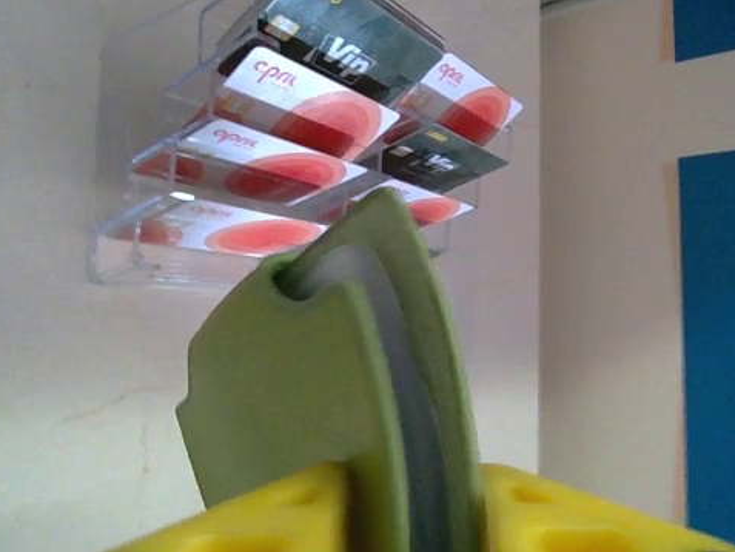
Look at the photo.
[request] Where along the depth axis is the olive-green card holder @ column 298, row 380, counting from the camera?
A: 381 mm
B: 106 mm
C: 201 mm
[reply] B: 106 mm
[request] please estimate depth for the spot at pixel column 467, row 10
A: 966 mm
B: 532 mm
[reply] B: 532 mm
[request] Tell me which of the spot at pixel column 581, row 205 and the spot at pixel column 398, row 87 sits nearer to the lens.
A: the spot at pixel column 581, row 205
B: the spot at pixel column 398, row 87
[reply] B: the spot at pixel column 398, row 87
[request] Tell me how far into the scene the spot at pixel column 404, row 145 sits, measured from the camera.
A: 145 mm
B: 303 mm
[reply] B: 303 mm
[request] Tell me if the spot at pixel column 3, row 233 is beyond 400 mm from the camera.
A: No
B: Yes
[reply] A: No
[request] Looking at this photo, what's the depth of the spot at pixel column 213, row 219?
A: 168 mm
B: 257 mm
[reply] B: 257 mm
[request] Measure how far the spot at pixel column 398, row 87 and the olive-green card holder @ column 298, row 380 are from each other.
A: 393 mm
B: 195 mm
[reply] B: 195 mm
